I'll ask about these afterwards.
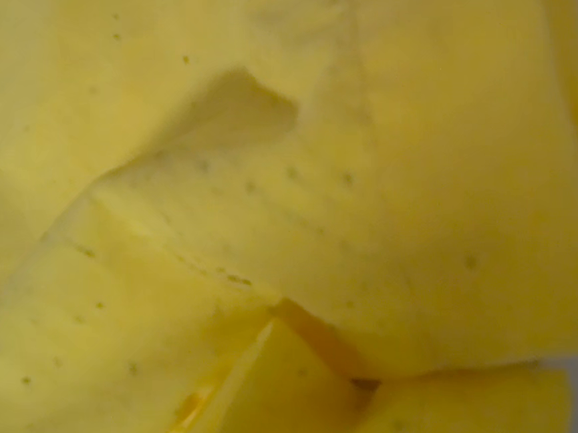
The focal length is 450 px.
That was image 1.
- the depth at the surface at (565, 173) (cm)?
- 7.3 cm
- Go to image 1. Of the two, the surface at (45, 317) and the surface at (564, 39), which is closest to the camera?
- the surface at (564, 39)
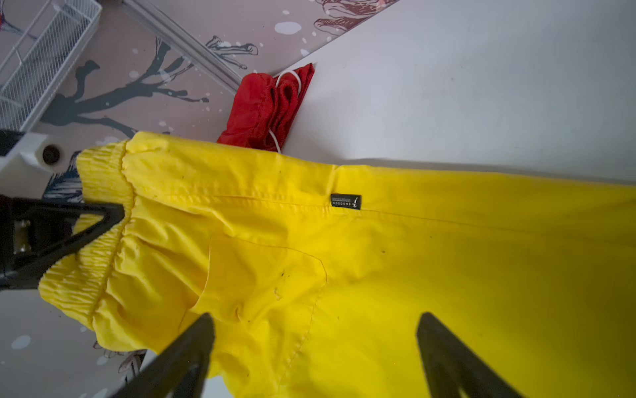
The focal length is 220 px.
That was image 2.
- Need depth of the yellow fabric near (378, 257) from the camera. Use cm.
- 20.2 cm
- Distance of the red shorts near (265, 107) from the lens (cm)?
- 42.9 cm
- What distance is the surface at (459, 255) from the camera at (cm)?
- 16.8 cm
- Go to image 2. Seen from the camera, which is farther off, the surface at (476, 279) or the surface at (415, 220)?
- the surface at (415, 220)
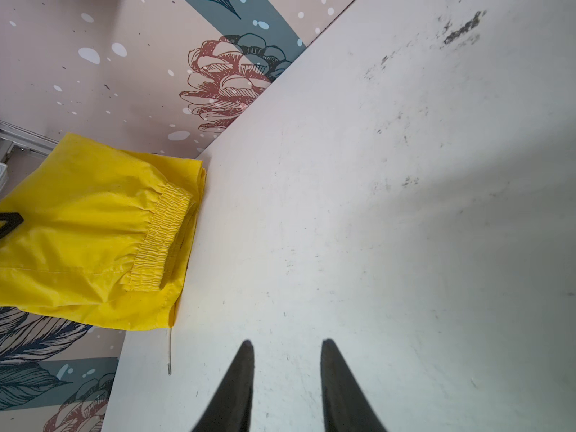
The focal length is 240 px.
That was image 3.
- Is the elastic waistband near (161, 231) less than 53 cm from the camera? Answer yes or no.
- yes
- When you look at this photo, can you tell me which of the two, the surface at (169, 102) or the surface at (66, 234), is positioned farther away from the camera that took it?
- the surface at (169, 102)
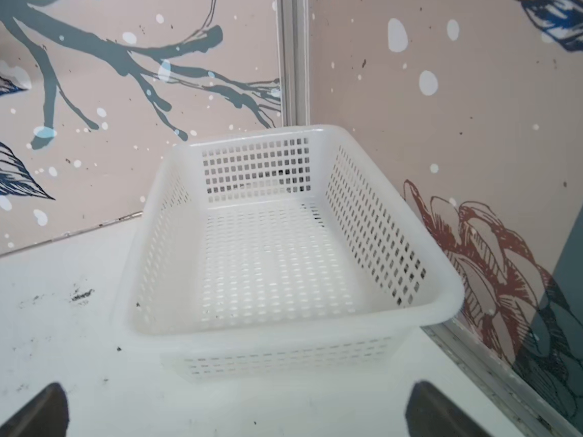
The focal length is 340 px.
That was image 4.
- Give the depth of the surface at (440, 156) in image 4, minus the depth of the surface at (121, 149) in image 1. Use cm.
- 26.9 cm
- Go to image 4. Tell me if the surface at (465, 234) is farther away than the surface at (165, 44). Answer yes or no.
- no
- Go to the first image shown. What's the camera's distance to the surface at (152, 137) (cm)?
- 10.6 cm
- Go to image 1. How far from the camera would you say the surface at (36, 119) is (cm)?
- 12.0 cm
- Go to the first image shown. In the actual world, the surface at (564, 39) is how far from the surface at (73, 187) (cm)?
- 10.8 cm
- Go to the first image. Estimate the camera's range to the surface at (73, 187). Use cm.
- 11.6 cm
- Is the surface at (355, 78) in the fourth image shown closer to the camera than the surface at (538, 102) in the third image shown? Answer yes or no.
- no
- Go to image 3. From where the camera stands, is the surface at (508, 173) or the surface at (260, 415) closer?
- the surface at (508, 173)
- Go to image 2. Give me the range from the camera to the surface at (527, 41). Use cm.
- 19.6 cm
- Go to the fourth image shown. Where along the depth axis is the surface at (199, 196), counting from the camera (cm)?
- 51.6 cm
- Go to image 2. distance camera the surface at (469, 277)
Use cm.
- 15.9 cm
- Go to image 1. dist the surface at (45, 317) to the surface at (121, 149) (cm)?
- 3.9 cm
